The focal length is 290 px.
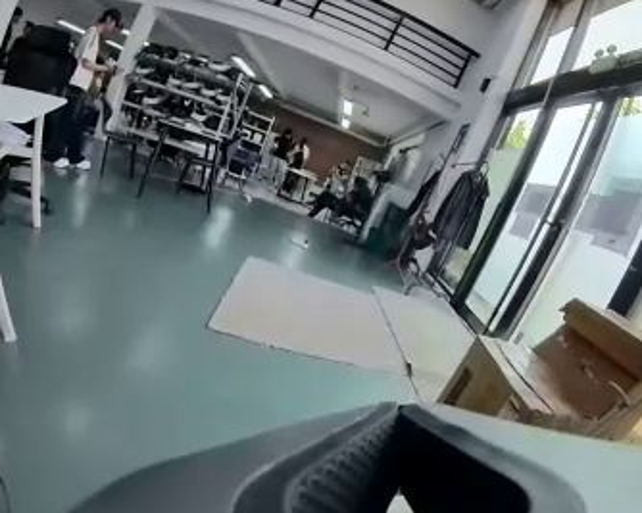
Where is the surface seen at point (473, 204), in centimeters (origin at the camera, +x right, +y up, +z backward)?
(145.8, 52.4, -254.2)

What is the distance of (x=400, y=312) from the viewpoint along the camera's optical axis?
2288mm

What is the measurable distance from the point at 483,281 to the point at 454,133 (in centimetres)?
246.1

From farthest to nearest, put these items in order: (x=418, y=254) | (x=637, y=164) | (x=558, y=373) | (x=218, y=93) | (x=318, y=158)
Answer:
(x=318, y=158) → (x=218, y=93) → (x=418, y=254) → (x=637, y=164) → (x=558, y=373)

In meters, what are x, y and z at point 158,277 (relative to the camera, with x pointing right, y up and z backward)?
(-0.899, -0.110, -1.584)

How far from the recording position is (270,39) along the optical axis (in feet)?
12.807

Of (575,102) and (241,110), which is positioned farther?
(241,110)

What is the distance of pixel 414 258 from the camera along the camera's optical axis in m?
3.727

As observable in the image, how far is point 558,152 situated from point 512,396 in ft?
7.860

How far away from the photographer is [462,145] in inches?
134.74

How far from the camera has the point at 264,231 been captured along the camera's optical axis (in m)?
3.104

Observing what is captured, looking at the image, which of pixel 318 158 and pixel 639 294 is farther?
pixel 318 158

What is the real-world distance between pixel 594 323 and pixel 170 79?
5.724 meters

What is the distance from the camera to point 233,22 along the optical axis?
3776 millimetres

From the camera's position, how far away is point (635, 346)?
0.628 metres

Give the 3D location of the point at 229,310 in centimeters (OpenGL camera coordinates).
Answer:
(-48.2, -27.7, -153.8)

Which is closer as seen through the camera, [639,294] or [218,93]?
[639,294]

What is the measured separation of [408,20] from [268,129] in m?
3.974

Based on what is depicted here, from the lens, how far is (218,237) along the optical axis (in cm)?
246.3

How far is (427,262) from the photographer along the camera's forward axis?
12.304 ft

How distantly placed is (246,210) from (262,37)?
112.64 inches

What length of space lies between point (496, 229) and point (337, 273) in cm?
166.1

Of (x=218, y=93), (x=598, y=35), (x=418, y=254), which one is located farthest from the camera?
(x=218, y=93)
